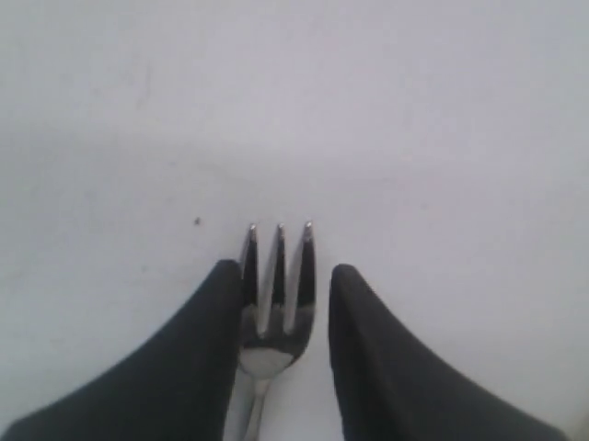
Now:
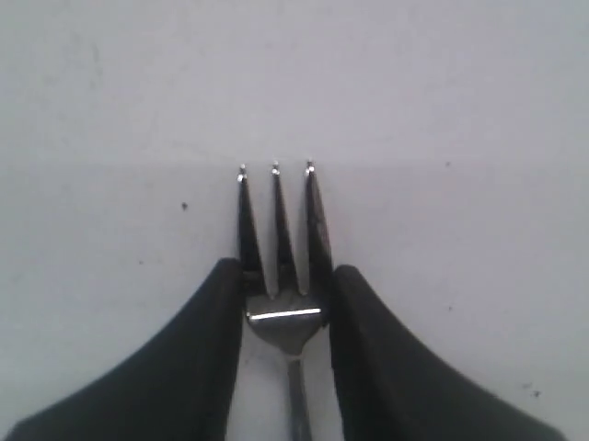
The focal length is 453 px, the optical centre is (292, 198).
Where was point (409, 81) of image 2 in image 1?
[398, 143]
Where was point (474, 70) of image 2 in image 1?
[448, 141]
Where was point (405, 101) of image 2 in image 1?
[391, 159]
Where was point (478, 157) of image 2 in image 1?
[439, 210]
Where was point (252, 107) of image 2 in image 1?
[265, 148]
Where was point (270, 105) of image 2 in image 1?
[280, 148]
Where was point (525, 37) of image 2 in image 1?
[491, 120]
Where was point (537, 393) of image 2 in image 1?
hidden
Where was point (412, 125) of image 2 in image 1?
[393, 179]
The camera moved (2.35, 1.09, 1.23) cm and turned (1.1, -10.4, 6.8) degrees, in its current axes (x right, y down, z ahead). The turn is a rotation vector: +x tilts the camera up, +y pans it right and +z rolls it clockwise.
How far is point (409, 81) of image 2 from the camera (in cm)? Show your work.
Same point in image 1: (398, 143)
Lens distortion: small
With the camera's turn undone = (398, 143) rotated by (-1.1, 10.4, -6.8) degrees = (482, 131)
Parallax in x = 482 - 409 = 73 px
Pixels from centre = 482 - 292 = 190 px
Depth = (focal length * move right - pixels from centre * move ahead) / parallax = (453 * 2.35 - 190 * 1.23) / 73 = (1064.55 - 233.7) / 73 = 830.85 / 73 = 11.4 cm
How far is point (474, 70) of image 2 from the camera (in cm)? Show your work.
Same point in image 1: (448, 141)
Lens distortion: small
With the camera's turn undone = (448, 141) rotated by (-1.1, 10.4, -6.8) degrees = (538, 121)
Parallax in x = 538 - 474 = 64 px
Pixels from centre = 538 - 292 = 246 px
Depth = (focal length * move right - pixels from centre * move ahead) / parallax = (453 * 2.35 - 246 * 1.23) / 64 = (1064.55 - 302.58) / 64 = 761.97 / 64 = 11.9 cm
